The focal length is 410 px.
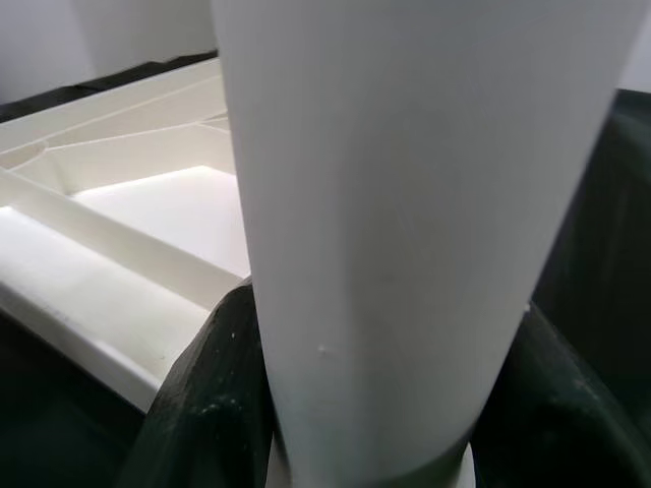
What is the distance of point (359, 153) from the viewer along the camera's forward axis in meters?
0.048

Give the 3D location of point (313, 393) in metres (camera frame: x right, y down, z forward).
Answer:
(-0.002, 0.021, 0.057)

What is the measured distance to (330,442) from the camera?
6.0cm

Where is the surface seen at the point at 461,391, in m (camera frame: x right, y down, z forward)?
(0.018, 0.020, 0.055)

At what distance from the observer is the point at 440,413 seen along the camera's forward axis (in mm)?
55

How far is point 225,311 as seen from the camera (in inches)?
2.67

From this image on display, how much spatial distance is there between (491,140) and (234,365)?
4.5cm

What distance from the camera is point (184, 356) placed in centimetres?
6.4

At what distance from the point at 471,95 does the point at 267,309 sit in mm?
37

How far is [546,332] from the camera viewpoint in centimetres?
6.0

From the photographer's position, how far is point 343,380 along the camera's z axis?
0.054 meters

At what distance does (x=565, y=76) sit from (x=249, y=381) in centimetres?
5.5

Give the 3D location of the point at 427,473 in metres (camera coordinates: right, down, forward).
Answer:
(0.015, 0.035, 0.061)

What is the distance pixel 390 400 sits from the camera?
5.4cm

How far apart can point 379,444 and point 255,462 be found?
0.018 metres

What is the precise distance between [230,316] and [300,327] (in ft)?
0.059

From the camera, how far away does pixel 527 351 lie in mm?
58
